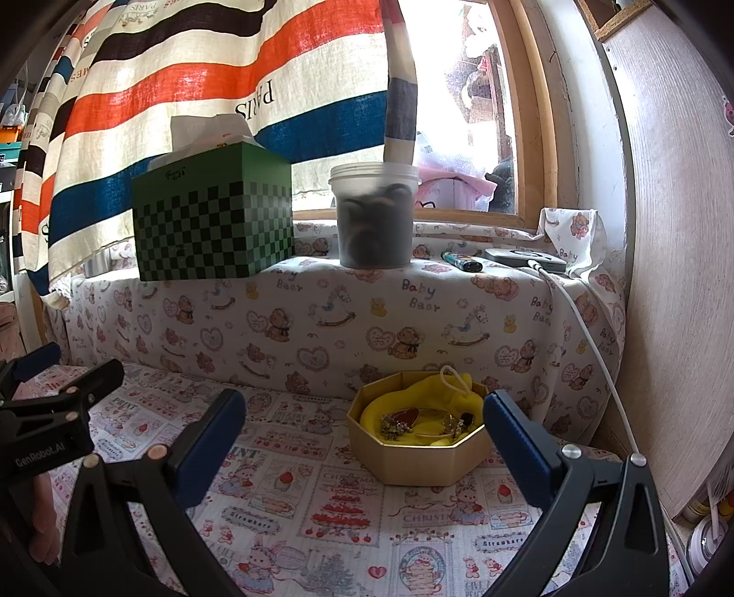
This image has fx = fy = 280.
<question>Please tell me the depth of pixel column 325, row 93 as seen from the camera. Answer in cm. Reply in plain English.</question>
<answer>Around 24.4 centimetres.</answer>
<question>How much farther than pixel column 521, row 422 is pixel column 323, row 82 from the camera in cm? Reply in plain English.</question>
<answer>Pixel column 323, row 82 is farther by 15.9 centimetres.</answer>
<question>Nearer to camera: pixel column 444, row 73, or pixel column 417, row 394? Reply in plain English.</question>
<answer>I'd say pixel column 417, row 394.</answer>
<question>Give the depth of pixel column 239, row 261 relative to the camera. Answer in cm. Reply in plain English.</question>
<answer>Somewhere near 24.9 centimetres.</answer>
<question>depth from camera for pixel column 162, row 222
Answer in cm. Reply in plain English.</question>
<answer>Somewhere near 24.1 centimetres.</answer>
